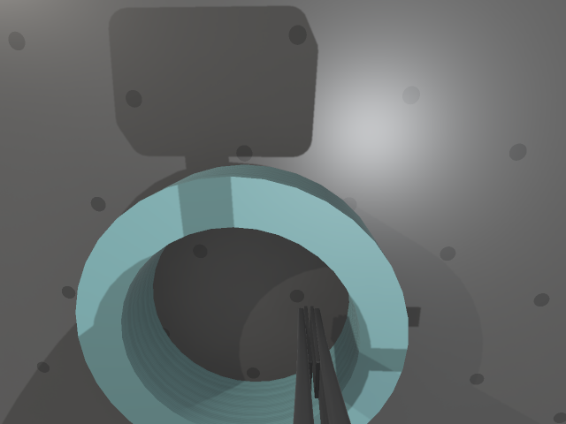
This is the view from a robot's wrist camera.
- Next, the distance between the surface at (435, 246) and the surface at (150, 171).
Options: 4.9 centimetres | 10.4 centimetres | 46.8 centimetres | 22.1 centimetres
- 10.4 centimetres
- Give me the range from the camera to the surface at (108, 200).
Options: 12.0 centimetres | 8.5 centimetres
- 12.0 centimetres
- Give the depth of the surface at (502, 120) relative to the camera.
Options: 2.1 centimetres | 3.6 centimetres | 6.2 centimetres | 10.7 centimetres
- 10.7 centimetres
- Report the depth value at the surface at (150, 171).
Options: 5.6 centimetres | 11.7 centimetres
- 11.7 centimetres
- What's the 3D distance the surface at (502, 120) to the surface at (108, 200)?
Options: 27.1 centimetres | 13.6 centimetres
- 13.6 centimetres
